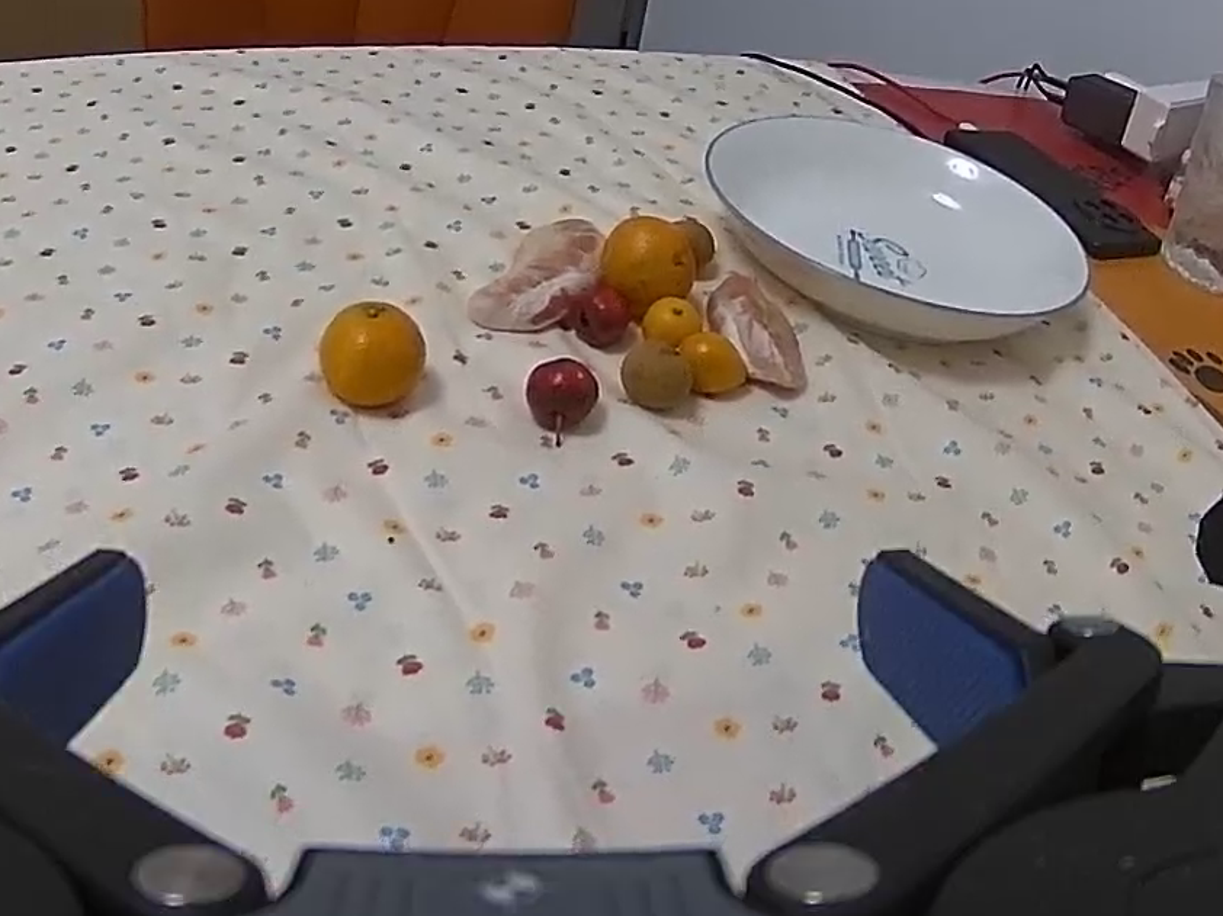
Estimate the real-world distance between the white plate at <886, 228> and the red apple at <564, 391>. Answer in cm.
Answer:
Approx. 26.9 cm.
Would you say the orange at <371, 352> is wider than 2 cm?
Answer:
Yes.
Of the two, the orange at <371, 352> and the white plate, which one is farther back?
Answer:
The white plate.
